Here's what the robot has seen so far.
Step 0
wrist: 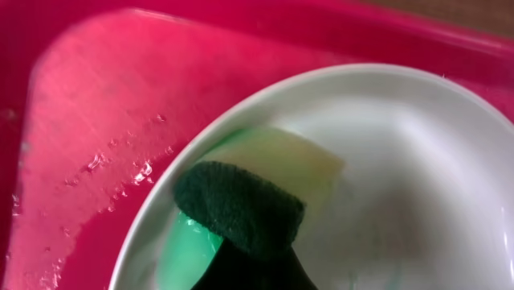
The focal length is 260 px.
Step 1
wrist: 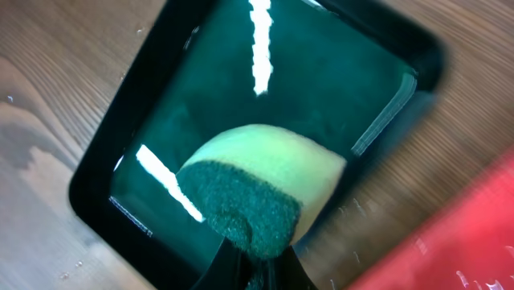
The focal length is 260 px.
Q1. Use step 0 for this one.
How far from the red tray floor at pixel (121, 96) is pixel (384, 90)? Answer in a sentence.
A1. The distance from pixel (384, 90) to the red tray floor at pixel (121, 96) is 0.107m.

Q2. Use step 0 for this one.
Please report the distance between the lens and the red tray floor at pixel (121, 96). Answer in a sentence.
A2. Measured from the camera, the red tray floor at pixel (121, 96) is 0.098m away.

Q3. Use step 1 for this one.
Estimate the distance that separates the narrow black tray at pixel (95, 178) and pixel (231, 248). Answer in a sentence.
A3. Going straight from the narrow black tray at pixel (95, 178) to pixel (231, 248) covers 0.243m.

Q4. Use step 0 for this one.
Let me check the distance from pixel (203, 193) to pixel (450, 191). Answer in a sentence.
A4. As the crow flies, pixel (203, 193) to pixel (450, 191) is 0.110m.

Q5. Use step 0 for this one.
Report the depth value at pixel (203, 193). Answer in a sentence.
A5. The estimated depth of pixel (203, 193) from the camera is 0.078m.

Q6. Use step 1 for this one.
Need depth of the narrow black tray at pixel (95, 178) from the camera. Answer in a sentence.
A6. The distance from the camera to the narrow black tray at pixel (95, 178) is 0.260m.

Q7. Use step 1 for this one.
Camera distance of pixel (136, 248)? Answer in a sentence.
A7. The depth of pixel (136, 248) is 0.256m.

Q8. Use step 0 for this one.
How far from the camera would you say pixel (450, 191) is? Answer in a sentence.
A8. Looking through the camera, pixel (450, 191) is about 0.116m away.

